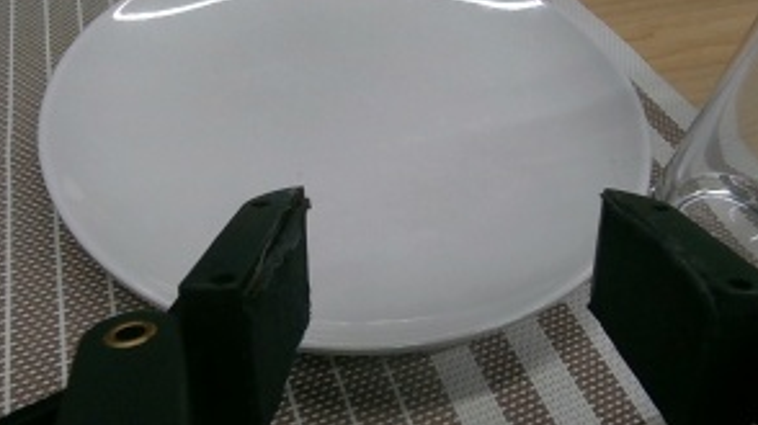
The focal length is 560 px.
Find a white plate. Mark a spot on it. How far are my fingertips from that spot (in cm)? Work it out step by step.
Where the fingertips would meet: pixel (446, 237), depth ≈ 11.4 cm
White plate: pixel (354, 73), depth ≈ 21.9 cm
Forward = object depth − fingertip depth = 21.9 − 11.4 = 10.5 cm
Right of the fingertips ≈ -2.7 cm
Down from the fingertips ≈ -5.7 cm
Distance = √(forward² + right² + down²) = √(10.5² + (-2.7)² + (-5.7)²) = 12.2 cm
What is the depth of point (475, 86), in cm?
22.2
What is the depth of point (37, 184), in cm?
17.8
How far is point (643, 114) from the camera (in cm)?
19.7
